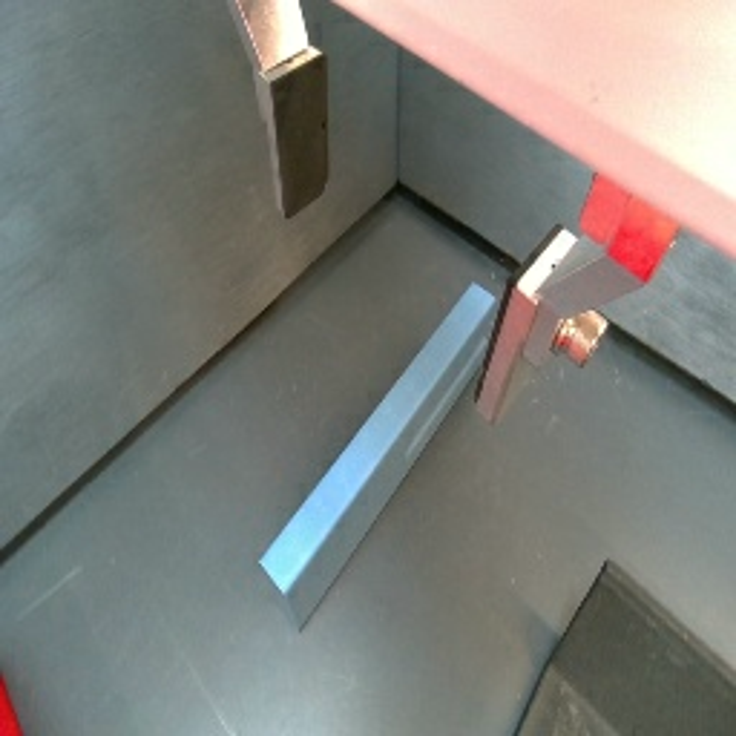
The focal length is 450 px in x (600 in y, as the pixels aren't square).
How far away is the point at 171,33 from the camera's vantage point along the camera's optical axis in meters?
0.247

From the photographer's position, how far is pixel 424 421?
0.220 m

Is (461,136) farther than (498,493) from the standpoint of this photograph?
Yes

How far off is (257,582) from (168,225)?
5.96 inches

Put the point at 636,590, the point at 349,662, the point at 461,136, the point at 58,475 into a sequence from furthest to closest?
the point at 461,136, the point at 58,475, the point at 349,662, the point at 636,590

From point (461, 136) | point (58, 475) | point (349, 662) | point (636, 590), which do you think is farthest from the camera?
point (461, 136)

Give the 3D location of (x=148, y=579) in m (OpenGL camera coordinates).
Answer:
(-0.099, -0.074, -0.210)

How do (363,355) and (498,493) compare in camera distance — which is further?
(363,355)

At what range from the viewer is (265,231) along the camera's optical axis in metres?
0.278

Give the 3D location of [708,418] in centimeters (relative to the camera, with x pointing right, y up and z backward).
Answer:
(19.0, -1.9, -24.3)

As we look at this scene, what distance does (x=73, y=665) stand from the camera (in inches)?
7.62

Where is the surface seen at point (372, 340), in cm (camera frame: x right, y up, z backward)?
(0.8, 1.4, -27.5)

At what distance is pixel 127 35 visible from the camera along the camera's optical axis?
236mm

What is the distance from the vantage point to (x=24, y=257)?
21.4cm

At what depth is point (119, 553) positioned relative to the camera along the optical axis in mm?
216

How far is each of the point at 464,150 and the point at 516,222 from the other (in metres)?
0.054

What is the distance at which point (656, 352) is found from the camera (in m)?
0.252

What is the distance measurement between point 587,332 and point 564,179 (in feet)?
0.639

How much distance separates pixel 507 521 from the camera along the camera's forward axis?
8.63 inches

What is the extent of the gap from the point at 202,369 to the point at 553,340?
210 mm

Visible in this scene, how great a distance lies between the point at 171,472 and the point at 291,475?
64 millimetres

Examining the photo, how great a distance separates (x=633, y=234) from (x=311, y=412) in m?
0.187

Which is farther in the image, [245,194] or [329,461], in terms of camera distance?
[245,194]
